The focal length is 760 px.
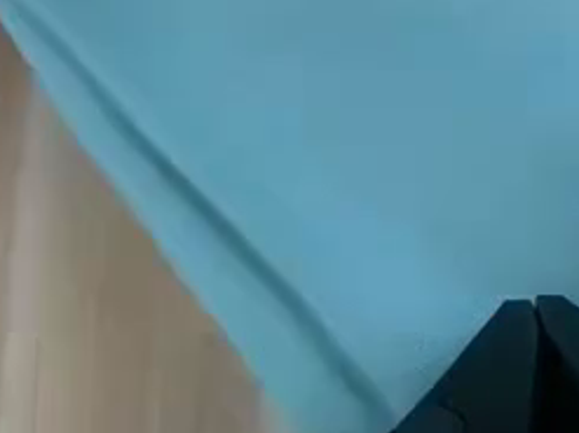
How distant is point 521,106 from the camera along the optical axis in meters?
0.128

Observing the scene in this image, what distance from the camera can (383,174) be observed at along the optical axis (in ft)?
0.428

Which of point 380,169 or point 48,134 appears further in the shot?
point 48,134

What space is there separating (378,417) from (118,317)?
4.8 centimetres

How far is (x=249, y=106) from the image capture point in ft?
0.461

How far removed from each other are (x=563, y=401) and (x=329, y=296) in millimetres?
52

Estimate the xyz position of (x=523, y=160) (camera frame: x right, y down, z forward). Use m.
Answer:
(0.040, -0.010, 0.125)

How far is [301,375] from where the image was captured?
0.411 ft

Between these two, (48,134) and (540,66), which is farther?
(48,134)

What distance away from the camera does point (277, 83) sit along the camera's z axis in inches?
5.53

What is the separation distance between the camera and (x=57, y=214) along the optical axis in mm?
147

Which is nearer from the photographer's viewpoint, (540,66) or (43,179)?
(540,66)

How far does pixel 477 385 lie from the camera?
74 millimetres

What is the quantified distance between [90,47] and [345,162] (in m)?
0.054

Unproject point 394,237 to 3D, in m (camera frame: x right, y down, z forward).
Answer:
(0.018, 0.003, 0.126)

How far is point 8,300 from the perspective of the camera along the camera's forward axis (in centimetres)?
14.4

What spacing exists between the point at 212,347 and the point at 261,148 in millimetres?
35

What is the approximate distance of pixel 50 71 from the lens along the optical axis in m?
0.155

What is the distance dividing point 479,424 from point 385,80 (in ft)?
0.270

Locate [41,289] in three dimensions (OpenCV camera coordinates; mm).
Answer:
(-41, 12, 143)
